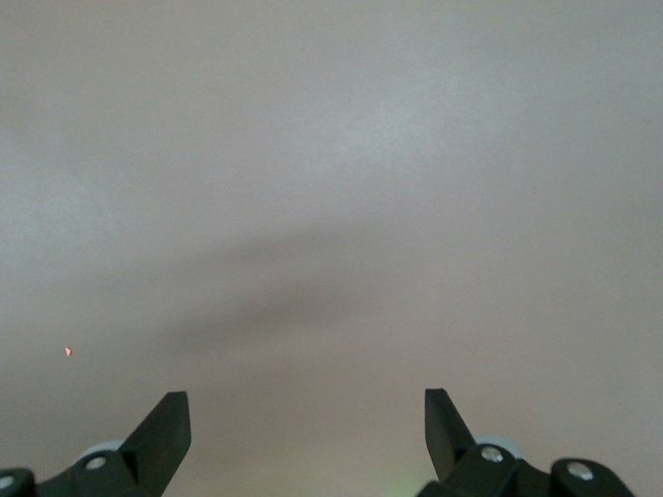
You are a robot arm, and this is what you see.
<question>distance from camera to the spot at (221,335)? Measure in mm.</question>
<answer>633 mm</answer>
<question>Work out how far the spot at (443,366) is from the camera's viewpoint. Measure in mm.</question>
<answer>643 mm</answer>
<question>Less than 300 mm between the lens and the spot at (543,357)? Answer yes or no.</question>
<answer>No</answer>
<question>Depth of the spot at (334,378) from the viewer? Measure in mm.</question>
<answer>647 mm</answer>
<question>Report the depth value at the spot at (139,289). Measure in mm.</question>
<answer>619 mm</answer>
<question>How far into the scene is the spot at (492,352), counting from the camera? Measure in mm.</question>
<answer>639 mm</answer>
